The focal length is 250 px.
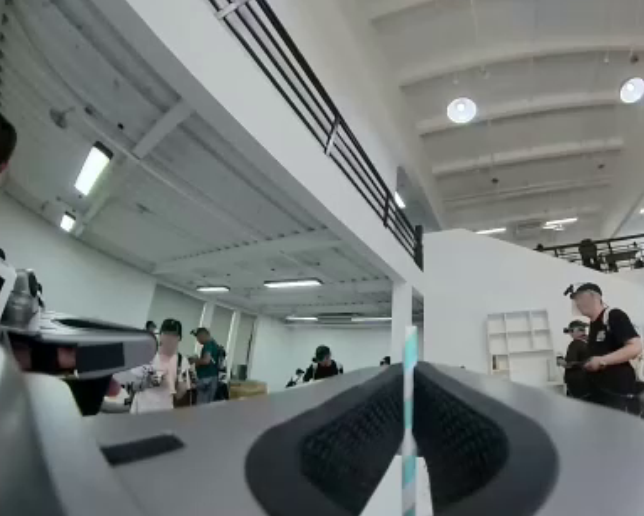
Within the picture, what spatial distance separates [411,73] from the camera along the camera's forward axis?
4.112m

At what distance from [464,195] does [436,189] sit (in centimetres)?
118.1

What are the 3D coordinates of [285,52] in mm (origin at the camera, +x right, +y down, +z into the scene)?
(-515, -2031, 2220)

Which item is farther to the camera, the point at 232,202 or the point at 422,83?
the point at 422,83

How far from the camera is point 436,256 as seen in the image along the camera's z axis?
4.544 meters

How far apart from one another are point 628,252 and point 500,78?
5.289 meters

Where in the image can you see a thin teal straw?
[409,447]

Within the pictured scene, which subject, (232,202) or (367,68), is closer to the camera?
(232,202)

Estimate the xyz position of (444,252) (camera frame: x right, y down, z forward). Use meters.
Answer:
(2.313, -0.075, 4.453)

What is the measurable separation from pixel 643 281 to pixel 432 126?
6.006 meters

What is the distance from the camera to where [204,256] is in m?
4.632

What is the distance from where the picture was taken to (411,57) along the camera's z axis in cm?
384.1

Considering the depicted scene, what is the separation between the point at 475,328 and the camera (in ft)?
11.792

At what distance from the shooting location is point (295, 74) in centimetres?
221.8

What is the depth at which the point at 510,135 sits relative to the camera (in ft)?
15.108

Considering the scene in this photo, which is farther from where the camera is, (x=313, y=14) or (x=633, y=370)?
(x=313, y=14)

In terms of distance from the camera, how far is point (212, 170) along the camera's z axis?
246.3cm

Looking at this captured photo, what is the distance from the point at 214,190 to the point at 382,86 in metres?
3.305
